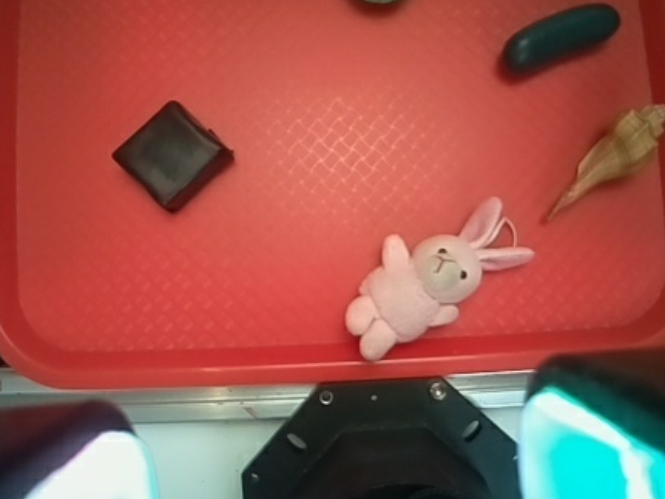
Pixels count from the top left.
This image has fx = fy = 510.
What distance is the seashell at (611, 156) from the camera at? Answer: around 260 millimetres
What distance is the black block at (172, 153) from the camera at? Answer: around 261 millimetres
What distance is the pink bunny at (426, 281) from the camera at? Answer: around 249 millimetres
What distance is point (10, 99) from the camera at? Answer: around 283 millimetres
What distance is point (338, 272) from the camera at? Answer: around 281 millimetres
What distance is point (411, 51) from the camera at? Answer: around 288 millimetres
